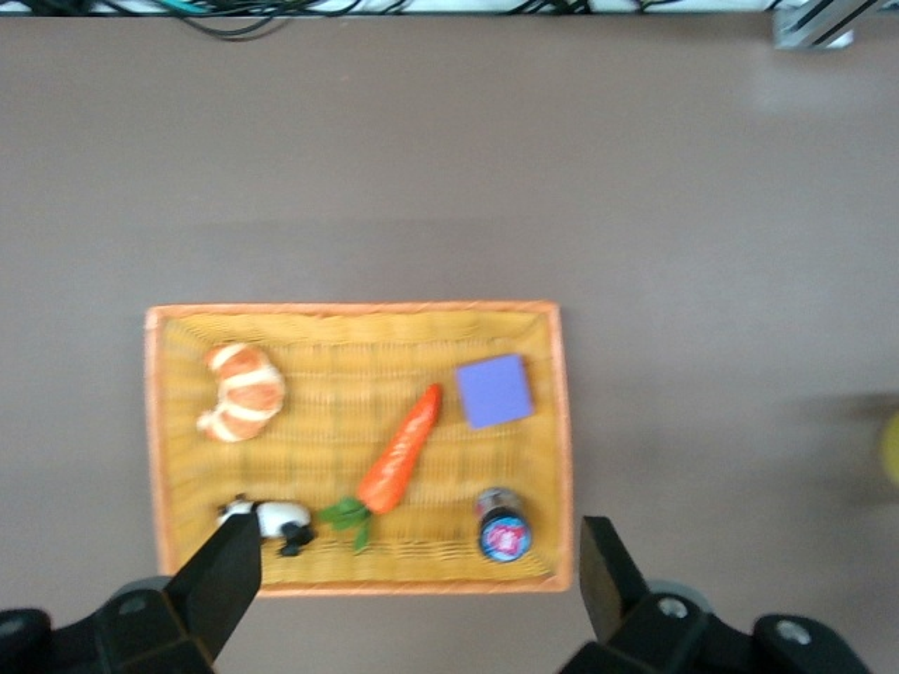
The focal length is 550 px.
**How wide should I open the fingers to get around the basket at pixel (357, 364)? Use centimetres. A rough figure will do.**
28 cm

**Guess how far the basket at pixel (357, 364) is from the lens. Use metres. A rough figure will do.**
0.58 m

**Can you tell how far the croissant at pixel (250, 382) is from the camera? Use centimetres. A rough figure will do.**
53 cm

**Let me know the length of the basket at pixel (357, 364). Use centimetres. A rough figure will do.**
40 cm

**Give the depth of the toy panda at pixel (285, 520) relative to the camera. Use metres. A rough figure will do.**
0.55 m

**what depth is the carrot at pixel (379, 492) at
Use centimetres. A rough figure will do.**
55 cm

